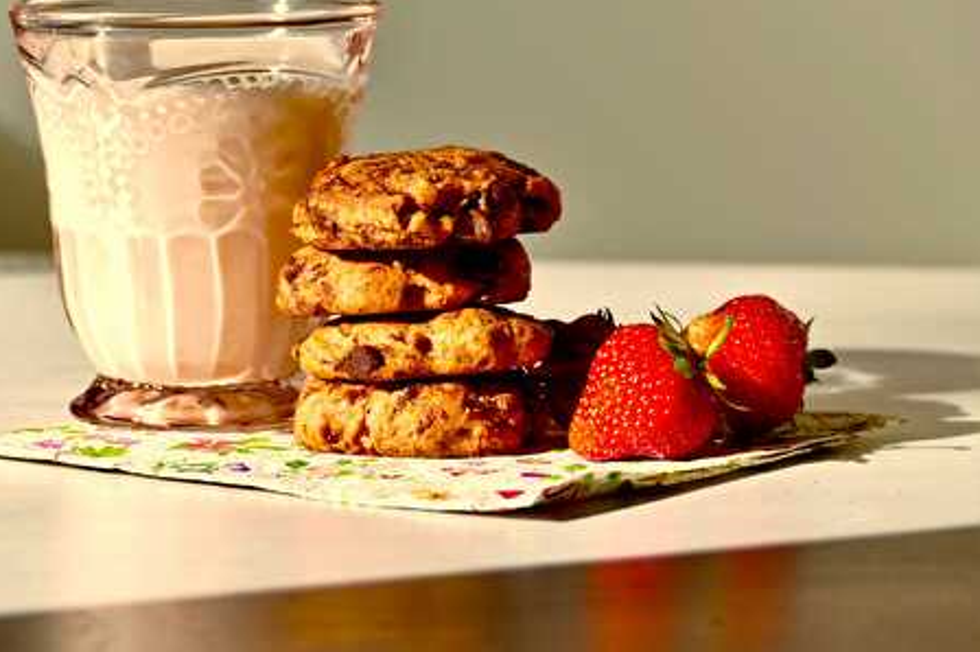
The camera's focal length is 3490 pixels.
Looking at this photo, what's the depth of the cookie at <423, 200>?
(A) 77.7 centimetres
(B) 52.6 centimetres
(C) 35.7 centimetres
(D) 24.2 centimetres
A
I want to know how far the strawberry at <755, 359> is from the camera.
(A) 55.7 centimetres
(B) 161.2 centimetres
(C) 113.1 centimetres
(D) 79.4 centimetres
D
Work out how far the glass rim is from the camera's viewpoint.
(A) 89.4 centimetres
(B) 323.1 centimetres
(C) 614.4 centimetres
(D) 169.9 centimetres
A
